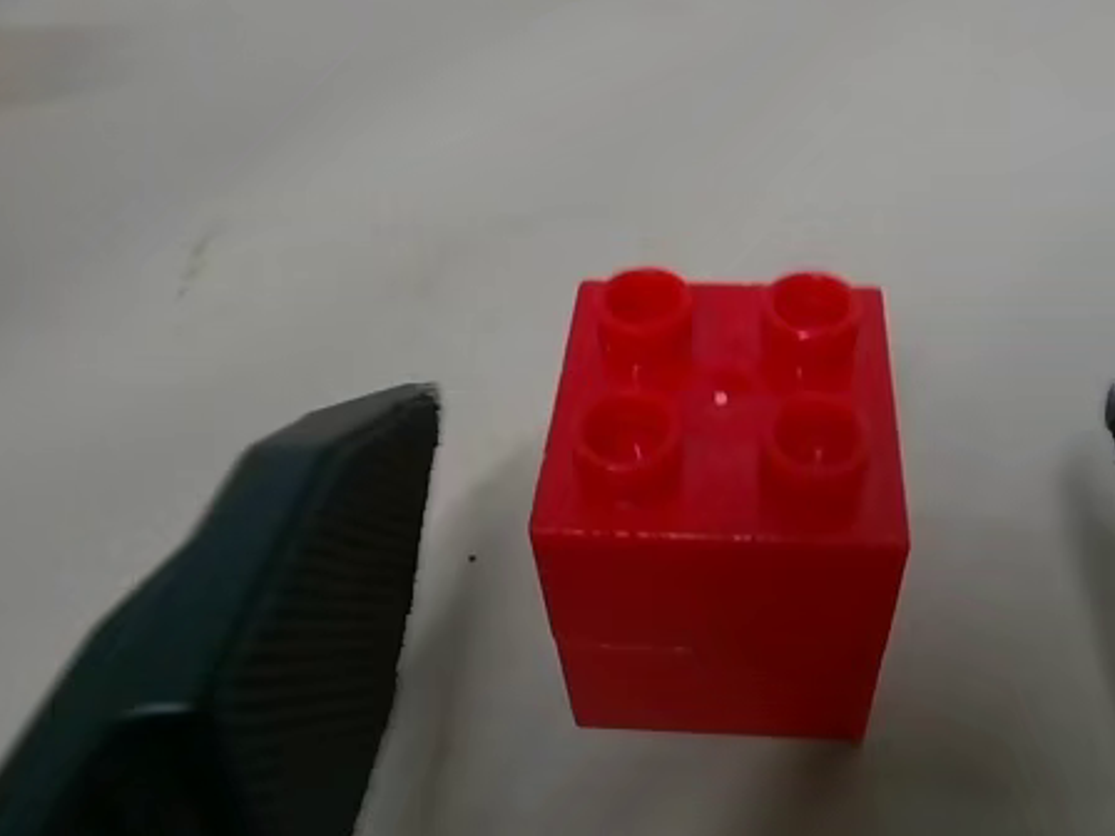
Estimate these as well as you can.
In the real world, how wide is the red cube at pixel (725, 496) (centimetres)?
About 3.1 cm, judging by the image.

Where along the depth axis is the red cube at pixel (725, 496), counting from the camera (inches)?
I'd say 3.3 in.

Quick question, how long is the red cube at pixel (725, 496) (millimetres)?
I'd say 46 mm.

